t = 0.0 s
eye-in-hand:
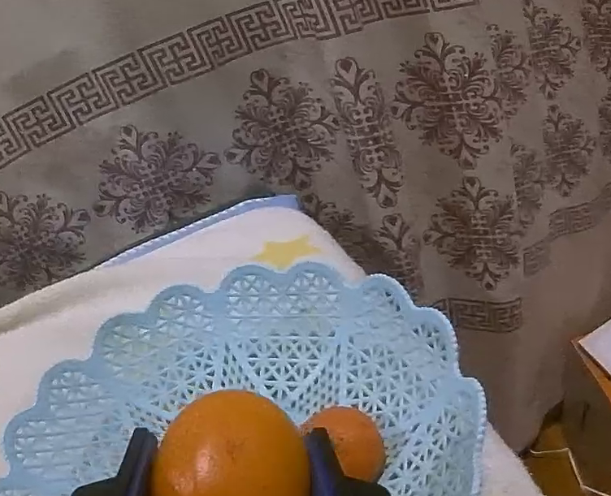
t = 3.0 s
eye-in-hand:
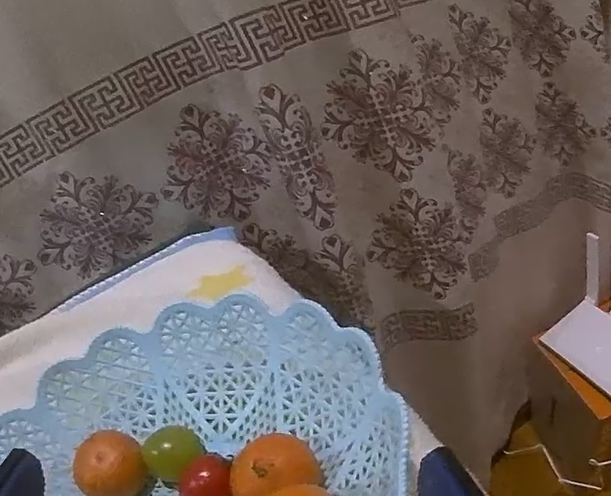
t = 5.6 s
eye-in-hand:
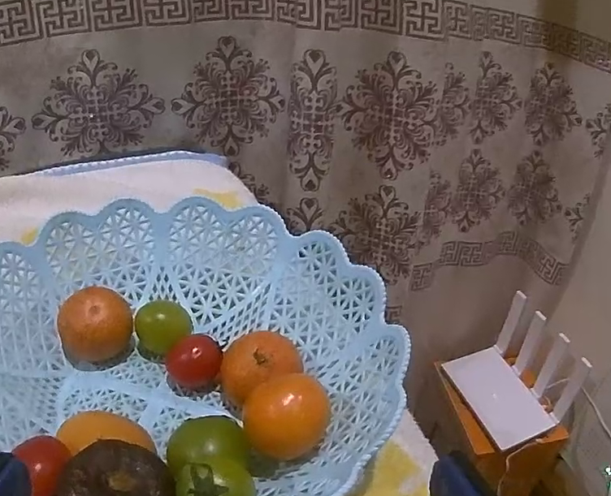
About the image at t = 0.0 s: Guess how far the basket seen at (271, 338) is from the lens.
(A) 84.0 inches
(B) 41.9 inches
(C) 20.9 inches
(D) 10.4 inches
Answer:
D
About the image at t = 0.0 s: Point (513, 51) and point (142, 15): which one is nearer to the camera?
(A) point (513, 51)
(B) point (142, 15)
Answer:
B
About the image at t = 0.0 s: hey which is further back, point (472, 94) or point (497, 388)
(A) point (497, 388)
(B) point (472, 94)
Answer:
A
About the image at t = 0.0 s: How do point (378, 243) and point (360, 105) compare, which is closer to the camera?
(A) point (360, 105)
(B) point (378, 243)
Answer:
A
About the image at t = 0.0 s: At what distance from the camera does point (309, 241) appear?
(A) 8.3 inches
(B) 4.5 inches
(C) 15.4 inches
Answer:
C
